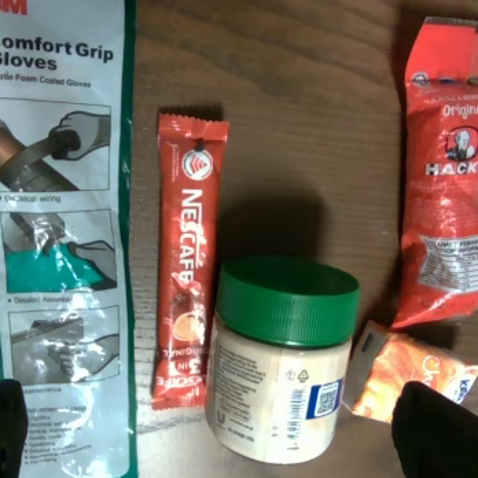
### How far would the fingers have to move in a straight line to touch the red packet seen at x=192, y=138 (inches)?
About 5.6 inches.

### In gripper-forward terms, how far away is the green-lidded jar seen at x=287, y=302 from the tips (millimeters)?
84 millimeters in the pointing direction.

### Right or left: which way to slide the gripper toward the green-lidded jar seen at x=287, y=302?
Right for the green-lidded jar seen at x=287, y=302.

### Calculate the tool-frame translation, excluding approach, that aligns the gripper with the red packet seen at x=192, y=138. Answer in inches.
You'd move 0.2 inches left and 1.0 inches up.

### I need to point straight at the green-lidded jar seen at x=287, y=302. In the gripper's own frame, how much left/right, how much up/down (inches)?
It's 1.3 inches right and 1.1 inches down.

